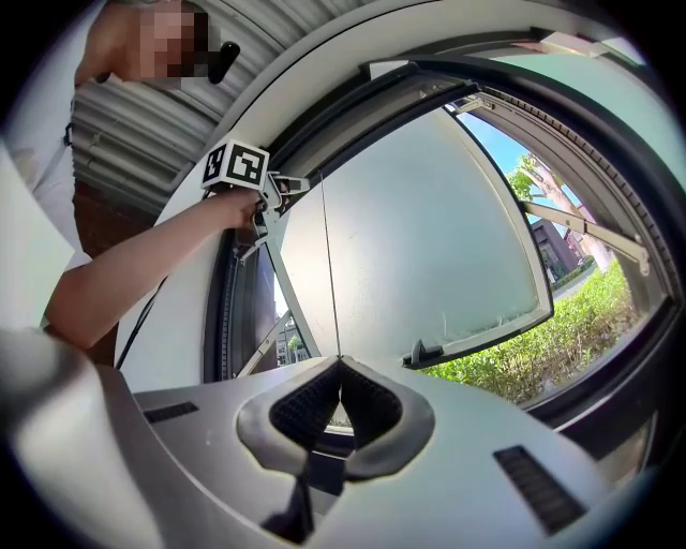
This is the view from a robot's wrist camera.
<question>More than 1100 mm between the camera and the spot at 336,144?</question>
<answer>no</answer>
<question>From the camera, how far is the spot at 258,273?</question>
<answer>59.6 cm</answer>
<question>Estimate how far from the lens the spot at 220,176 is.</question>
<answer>16.2 cm</answer>
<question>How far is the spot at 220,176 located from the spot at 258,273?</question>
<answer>48.1 cm</answer>
